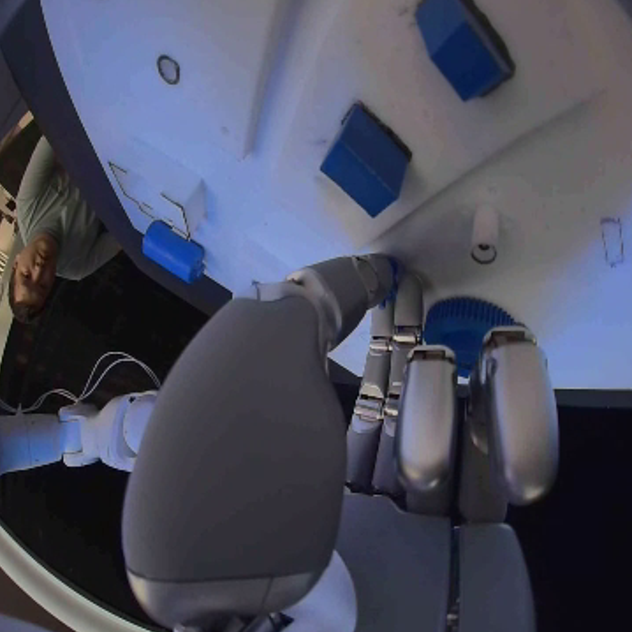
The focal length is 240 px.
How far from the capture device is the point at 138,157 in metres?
0.122

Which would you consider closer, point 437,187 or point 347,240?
point 437,187

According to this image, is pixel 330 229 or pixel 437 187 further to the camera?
pixel 330 229

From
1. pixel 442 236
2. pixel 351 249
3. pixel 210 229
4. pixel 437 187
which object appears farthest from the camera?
pixel 210 229

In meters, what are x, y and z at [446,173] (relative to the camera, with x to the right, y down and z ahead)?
(0.040, -0.037, 0.065)

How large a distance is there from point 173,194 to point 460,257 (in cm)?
16.4

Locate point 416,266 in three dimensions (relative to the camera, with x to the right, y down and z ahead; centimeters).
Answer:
(5.2, -2.1, 11.7)

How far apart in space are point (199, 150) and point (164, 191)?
0.035 metres

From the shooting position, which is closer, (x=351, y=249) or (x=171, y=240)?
(x=351, y=249)

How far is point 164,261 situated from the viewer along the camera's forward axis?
21.2 centimetres

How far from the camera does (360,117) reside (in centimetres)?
6.1

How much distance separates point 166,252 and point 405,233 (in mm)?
217

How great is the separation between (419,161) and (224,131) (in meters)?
0.080

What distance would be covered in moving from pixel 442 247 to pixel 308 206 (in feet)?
0.214

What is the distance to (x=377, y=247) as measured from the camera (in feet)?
0.391

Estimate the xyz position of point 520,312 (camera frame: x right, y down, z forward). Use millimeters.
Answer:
(106, -5, 97)

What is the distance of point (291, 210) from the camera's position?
12.7 cm

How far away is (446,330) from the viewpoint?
12.0cm

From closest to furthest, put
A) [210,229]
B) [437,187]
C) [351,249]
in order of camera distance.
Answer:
1. [437,187]
2. [351,249]
3. [210,229]

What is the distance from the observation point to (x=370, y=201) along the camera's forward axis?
67mm

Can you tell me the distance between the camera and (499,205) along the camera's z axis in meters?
0.068

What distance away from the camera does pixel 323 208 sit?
11.0 centimetres
